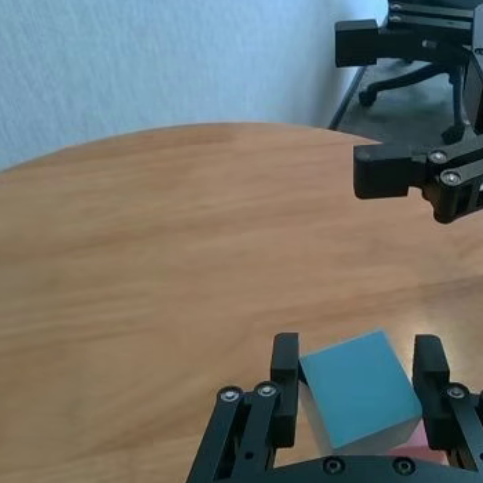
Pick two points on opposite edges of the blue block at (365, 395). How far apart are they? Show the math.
Real span ≈ 3.0 cm
Endpoints: (310, 416), (407, 381)
Span in pixels = √((407 − 310)² + (416 − 381)²) = 103 px
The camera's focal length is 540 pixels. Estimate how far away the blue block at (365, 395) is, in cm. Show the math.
Distance from the camera = focal length × real span / span in pixels = 540 × 3.0 / 103 = 15.7 cm
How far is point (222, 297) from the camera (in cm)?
36.6
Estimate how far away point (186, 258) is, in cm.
39.1
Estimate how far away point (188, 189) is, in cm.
44.6
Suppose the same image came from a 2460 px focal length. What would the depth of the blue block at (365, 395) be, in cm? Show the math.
Distance from the camera = focal length × real span / span in pixels = 2460 × 3.0 / 103 = 71.7 cm
